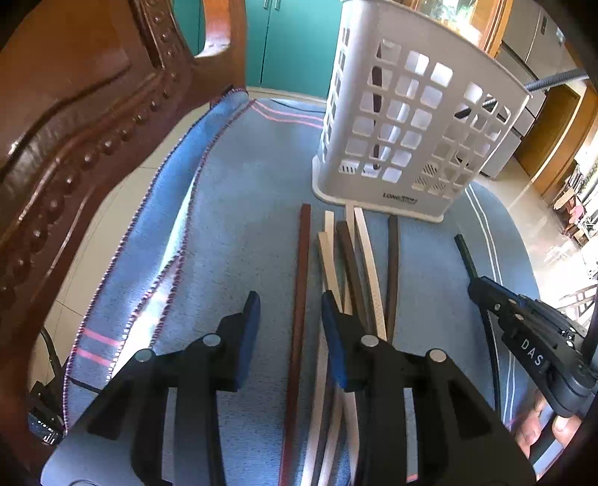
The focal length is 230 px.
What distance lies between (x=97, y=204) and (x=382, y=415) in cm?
13.2

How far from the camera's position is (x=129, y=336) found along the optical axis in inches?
3.85

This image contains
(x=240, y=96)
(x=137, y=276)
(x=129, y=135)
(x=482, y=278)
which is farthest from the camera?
(x=240, y=96)

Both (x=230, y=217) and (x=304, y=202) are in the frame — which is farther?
(x=304, y=202)

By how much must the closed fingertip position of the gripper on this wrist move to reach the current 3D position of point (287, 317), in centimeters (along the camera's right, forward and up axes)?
(0.0, -0.5, -0.8)

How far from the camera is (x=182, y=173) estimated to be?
0.499 ft

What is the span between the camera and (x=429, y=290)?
146 mm

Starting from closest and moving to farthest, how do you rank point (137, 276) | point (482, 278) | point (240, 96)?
1. point (137, 276)
2. point (482, 278)
3. point (240, 96)

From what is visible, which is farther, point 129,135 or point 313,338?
point 313,338

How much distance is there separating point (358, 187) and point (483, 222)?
0.17 metres

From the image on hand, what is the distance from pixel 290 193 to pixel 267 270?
0.07 meters

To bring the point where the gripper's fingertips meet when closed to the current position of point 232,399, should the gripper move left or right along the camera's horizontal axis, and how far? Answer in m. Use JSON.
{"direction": "left", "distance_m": 0.029}

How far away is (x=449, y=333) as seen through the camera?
12.7 centimetres

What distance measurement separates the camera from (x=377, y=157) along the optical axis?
0.470ft

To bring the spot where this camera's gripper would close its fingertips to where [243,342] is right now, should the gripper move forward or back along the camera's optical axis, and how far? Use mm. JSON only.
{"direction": "back", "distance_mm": 48}

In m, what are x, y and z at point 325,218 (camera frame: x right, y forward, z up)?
(0.027, 0.167, 0.017)

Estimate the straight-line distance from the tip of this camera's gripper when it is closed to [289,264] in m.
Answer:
0.02

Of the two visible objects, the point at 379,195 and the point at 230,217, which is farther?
the point at 379,195

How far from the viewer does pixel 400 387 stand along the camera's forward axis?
0.05m

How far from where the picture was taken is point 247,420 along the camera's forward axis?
9.0 centimetres

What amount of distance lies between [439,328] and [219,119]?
0.799 feet

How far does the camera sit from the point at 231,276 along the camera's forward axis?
13.1cm

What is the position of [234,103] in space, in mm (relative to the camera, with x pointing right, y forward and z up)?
(-52, 192, 134)

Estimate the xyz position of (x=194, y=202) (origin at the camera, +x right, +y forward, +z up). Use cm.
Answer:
(-6.3, 14.3, 2.6)

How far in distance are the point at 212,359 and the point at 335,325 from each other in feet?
0.17

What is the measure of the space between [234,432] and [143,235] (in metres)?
0.13

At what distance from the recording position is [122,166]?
0.283 feet
